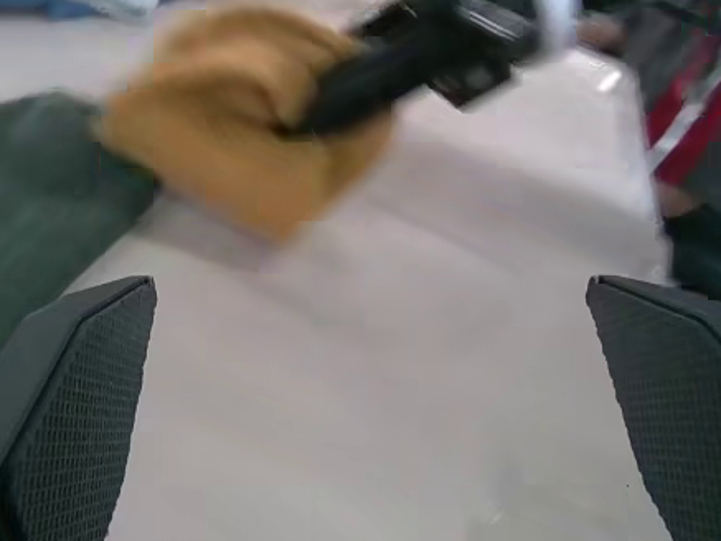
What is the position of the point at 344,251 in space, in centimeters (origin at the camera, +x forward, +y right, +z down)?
(26.4, -0.7, -0.7)

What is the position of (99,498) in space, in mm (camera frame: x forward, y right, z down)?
(76, -31, 27)

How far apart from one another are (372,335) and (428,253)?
6.6 cm

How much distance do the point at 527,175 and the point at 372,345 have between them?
19.5 cm

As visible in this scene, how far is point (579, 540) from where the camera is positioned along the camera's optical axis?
0.196 metres

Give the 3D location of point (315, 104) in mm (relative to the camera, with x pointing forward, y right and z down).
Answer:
(230, -16, -59)

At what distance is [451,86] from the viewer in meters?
0.242

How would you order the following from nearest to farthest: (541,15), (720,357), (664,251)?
(720,357) < (541,15) < (664,251)

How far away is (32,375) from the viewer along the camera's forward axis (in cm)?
6.5

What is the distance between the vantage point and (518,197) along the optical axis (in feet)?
1.165

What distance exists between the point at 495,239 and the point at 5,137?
21.4 centimetres

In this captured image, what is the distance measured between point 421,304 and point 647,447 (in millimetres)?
166

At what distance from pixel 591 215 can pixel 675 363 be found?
30.0 centimetres

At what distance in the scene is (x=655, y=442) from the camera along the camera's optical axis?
0.087 metres

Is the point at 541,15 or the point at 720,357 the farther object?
the point at 541,15

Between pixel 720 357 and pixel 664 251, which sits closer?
pixel 720 357

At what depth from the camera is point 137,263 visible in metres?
0.222

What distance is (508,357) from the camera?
248 millimetres

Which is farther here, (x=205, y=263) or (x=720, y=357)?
(x=205, y=263)

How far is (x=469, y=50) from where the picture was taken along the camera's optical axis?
0.230 meters

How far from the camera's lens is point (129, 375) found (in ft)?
0.288

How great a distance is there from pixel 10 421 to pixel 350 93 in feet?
0.621

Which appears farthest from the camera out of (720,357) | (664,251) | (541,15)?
(664,251)
